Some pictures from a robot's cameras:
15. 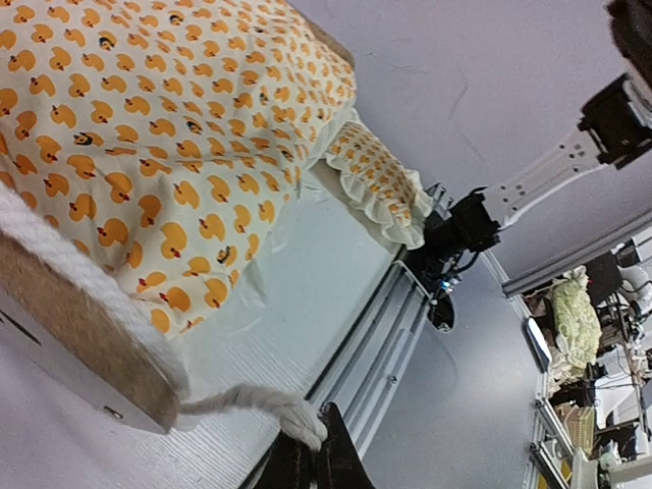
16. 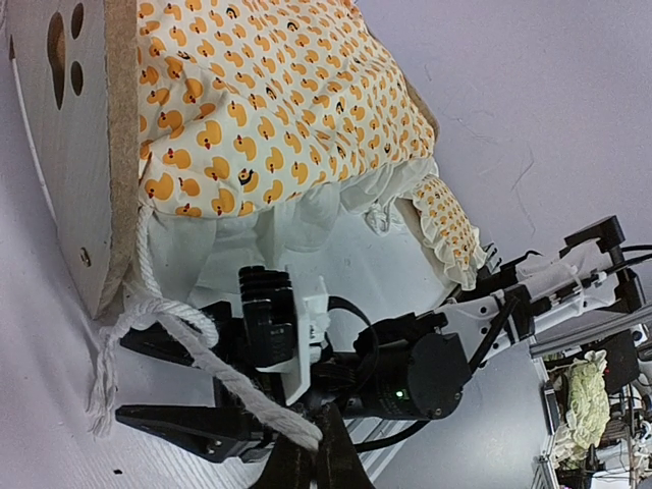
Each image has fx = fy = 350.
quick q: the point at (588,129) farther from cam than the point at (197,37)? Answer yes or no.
yes

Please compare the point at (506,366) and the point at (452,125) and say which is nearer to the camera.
the point at (506,366)

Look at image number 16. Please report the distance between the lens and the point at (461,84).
0.733 meters

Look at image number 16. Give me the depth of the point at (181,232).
0.195 meters

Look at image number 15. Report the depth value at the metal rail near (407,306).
0.492 meters

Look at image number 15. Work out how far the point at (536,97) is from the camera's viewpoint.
0.540 meters

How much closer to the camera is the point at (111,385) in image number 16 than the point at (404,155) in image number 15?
0.514 meters

